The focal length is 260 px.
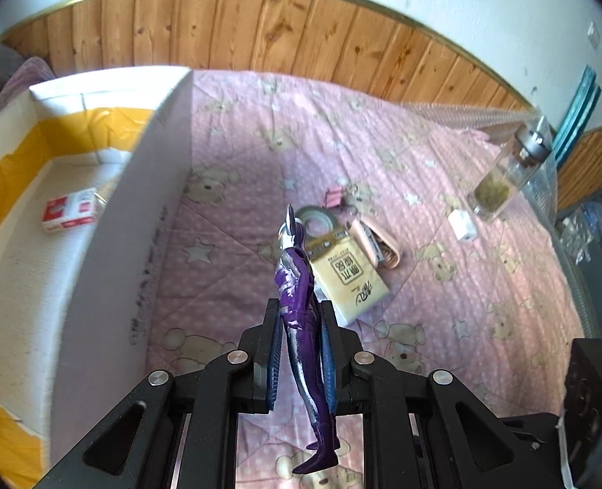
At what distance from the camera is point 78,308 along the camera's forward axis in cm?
6.5

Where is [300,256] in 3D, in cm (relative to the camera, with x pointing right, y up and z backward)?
(0.0, -0.5, -11.9)

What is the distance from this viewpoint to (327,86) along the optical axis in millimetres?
483

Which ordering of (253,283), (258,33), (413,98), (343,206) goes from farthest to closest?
1. (413,98)
2. (258,33)
3. (343,206)
4. (253,283)

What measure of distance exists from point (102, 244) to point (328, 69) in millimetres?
565

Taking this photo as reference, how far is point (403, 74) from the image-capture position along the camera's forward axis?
47.9cm

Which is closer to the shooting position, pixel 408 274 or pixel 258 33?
pixel 408 274

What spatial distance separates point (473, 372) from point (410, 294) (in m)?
0.118

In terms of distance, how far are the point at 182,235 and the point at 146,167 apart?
102 mm

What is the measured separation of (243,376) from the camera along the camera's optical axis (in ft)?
0.240

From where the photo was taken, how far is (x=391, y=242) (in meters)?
0.247

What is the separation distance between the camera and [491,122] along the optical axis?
0.549m

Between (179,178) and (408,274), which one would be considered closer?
(179,178)

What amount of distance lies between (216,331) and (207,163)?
19.1cm

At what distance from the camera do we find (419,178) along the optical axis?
37.3 centimetres

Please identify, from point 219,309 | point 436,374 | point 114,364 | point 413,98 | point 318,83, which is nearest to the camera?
point 436,374

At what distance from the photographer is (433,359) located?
210mm

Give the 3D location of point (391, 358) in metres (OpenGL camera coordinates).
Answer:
(0.080, -0.100, -0.203)

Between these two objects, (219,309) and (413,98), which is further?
(413,98)

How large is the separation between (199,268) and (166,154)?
0.317 feet

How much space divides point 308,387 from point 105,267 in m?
0.096

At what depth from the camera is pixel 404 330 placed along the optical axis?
0.222 m

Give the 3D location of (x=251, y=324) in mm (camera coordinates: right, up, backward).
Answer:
(-38, -62, -193)
